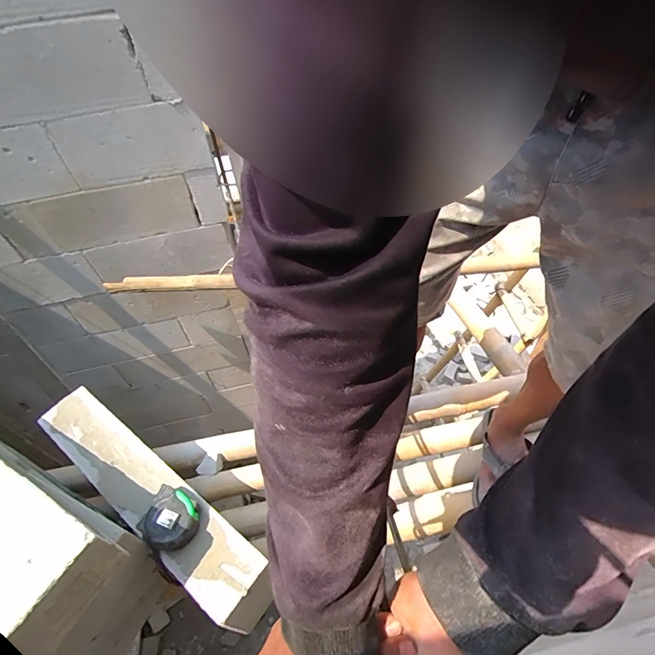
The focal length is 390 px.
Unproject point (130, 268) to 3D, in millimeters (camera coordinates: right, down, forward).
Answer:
(-747, -224, 1470)

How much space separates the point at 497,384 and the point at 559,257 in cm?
60.9

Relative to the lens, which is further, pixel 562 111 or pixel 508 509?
pixel 562 111

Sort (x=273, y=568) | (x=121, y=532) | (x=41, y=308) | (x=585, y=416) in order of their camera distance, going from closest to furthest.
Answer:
1. (x=585, y=416)
2. (x=273, y=568)
3. (x=121, y=532)
4. (x=41, y=308)

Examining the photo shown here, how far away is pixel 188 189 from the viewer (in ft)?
4.169

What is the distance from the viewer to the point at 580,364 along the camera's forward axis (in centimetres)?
48.6

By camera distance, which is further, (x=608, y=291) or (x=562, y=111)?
(x=608, y=291)

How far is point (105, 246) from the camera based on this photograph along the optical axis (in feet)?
4.680

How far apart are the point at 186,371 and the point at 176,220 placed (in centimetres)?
93.5

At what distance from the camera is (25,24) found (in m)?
0.894

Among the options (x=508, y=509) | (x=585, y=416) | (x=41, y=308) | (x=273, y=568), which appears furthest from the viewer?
(x=41, y=308)

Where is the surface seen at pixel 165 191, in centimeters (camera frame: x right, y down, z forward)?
(-53.1, -44.4, 127.0)

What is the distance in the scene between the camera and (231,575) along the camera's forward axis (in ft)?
1.889

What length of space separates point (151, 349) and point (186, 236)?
72.6 centimetres

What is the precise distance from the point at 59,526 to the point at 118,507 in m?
0.205

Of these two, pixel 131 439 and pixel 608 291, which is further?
pixel 131 439

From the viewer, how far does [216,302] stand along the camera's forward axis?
1.680 m

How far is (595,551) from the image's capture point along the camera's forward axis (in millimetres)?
202

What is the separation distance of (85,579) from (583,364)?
0.655 m

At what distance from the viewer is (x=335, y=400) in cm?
19.6

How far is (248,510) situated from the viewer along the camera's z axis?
84.6 cm

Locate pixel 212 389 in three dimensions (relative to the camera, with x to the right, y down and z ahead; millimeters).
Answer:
(-653, 350, 2201)

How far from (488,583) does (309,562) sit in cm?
10.3
